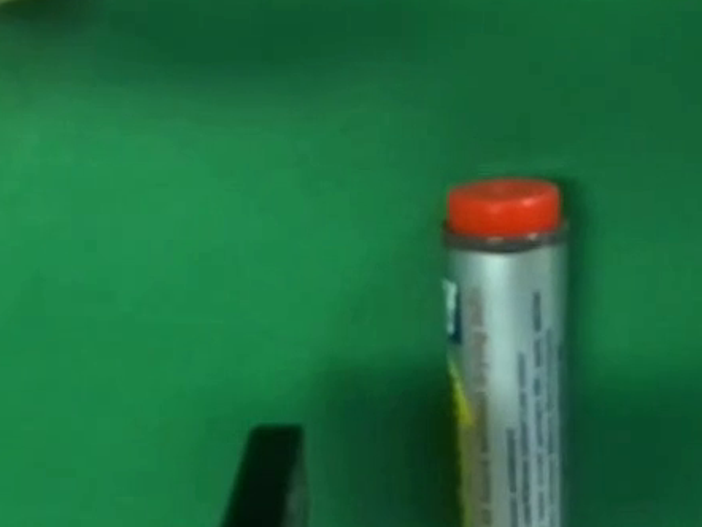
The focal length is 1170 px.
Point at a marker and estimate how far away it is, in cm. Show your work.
Position in the image: (504, 211)
Edges: (459, 459), (562, 458)
Apparent span = √((562 − 459)² + (459 − 458)²) = 103 px
Actual span ≈ 1.6 cm
Depth = focal length × actual span ÷ apparent span = 1170 × 1.6 ÷ 103 = 18.2 cm
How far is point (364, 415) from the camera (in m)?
0.193
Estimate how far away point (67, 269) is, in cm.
18.5
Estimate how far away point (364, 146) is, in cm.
17.8
